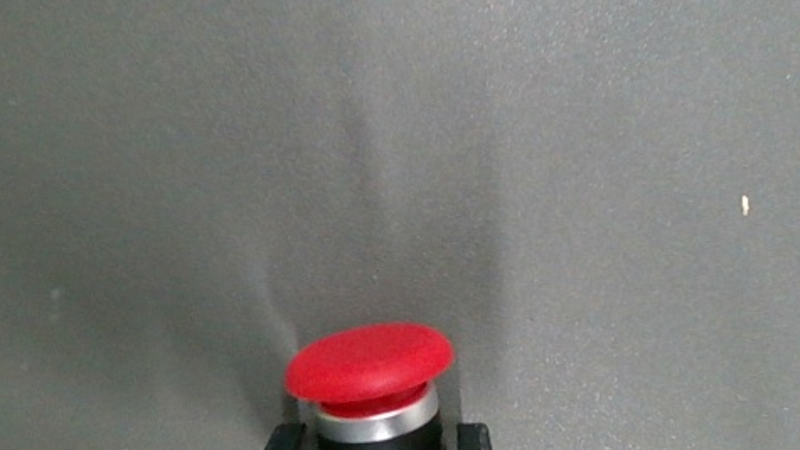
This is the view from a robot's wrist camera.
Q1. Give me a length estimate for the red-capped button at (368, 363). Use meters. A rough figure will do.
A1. I make the red-capped button at (368, 363) about 0.04 m.

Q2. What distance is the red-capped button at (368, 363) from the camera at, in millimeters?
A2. About 144 mm.

